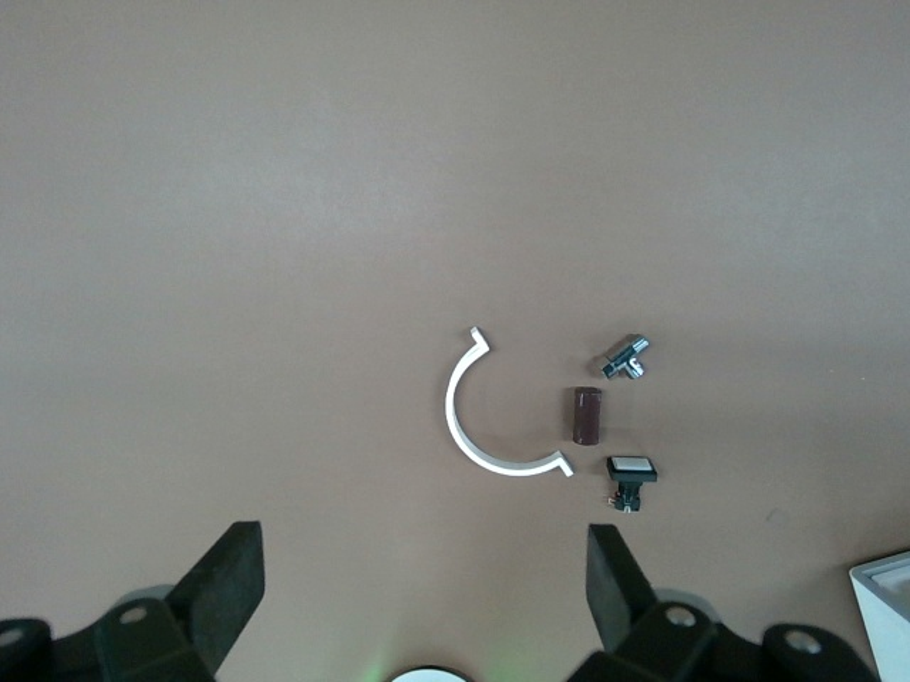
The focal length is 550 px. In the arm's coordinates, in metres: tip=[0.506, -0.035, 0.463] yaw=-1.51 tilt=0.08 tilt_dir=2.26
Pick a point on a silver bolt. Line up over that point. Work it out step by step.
Silver bolt: at (801, 640)
Where the gripper would land: (475, 349)
Error right in the picture ≈ 0.074 m
Error up in the picture ≈ 0.019 m, ignoring height (the point only appears below the landing spot because of the viewpoint)
Picture right, in the arm's axes = (cos(yaw), sin(yaw)) = (cos(-1.51), sin(-1.51)) = (0.061, -0.998)
Picture up, in the arm's axes = (-sin(yaw), cos(yaw)) = (0.998, 0.061)
Move = error right · picture right + error up · picture up = 0.074 · (0.061, -0.998) + 0.019 · (0.998, 0.061) = (0.023, -0.073) m
Goal = tip + move = (0.506, -0.035) + (0.023, -0.073) = (0.529, -0.108) m
Length of the move = √(0.023² + (-0.073)²) = 0.077 m
Lined up already (within 0.02 m)? 0.077 ≥ 0.02, so no
